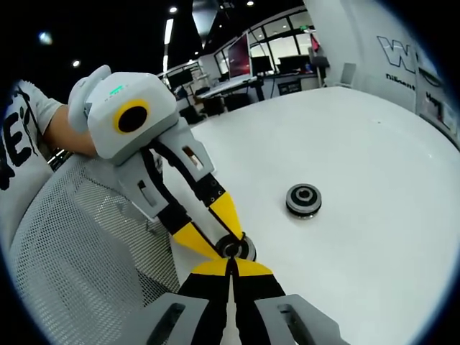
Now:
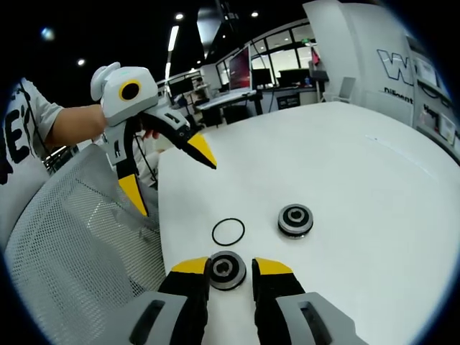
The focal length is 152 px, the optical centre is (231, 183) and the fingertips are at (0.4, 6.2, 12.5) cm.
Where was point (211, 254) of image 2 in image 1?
[219, 238]
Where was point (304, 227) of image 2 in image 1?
[312, 206]
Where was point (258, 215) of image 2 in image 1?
[265, 196]
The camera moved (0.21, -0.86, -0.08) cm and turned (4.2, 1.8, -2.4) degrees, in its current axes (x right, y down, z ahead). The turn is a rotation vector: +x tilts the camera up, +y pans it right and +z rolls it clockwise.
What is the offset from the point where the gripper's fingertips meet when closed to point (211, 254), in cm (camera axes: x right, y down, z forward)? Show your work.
In image 1: (219, 238)
Lens distortion: small
Without the rotation = (219, 238) rotated by (-4.2, -1.8, 2.4) degrees = (211, 250)
Disparity in y = 250 - 254 = -4 px, too small to triangulate
Depth: about 16.8 cm
Right of the camera: about -2.4 cm
Down from the camera: about 8.5 cm
From the fingertips = (right, down, depth) - fingertips = (-2.4, 8.5, 16.8) - (0.4, 6.2, 12.5) = (-2.8, 2.3, 4.3) cm
Between the fingers? no
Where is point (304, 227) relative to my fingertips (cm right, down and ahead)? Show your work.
In image 1: (312, 206)
Lens distortion: too large to triangulate
Depth: about 14.6 cm
Right of the camera: about 7.8 cm
Down from the camera: about 4.8 cm
From the fingertips = (right, down, depth) - fingertips = (7.8, 4.8, 14.6) - (0.4, 6.2, 12.5) = (7.4, -1.4, 2.1) cm
Between the fingers? no
